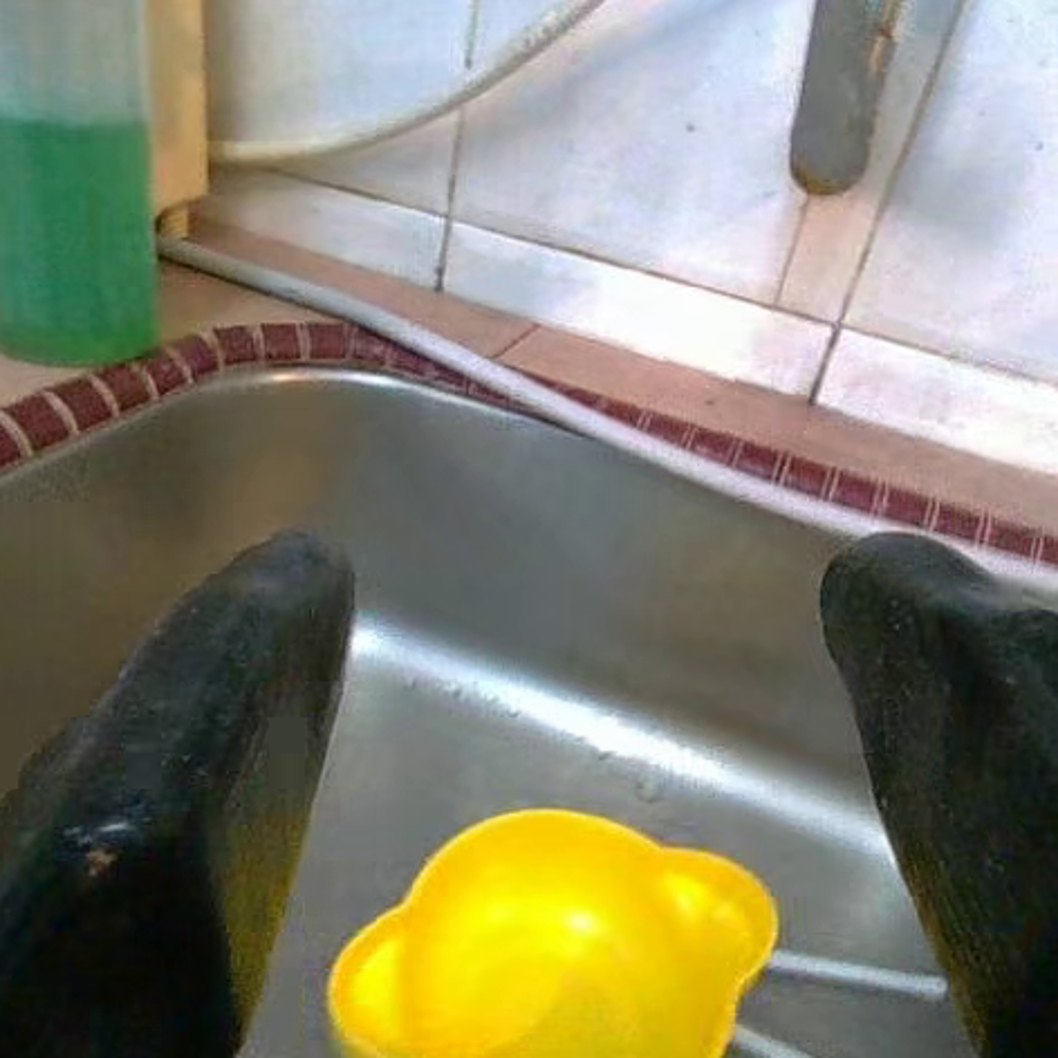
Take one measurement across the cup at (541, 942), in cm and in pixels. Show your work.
True span ≈ 13.4 cm
Edges: (348, 942), (776, 942)
Span in the image = 776 - 348 = 428 px
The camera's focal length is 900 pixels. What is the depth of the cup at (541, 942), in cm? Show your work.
Depth = focal length * true span / span in the image = 900 * 13.4 / 428 = 28.2 cm
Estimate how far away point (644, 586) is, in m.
0.374
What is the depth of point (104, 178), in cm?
29.1
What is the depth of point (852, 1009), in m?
0.320
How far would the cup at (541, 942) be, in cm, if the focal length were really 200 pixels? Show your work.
Depth = focal length * true span / span in the image = 200 * 13.4 / 428 = 6.3 cm
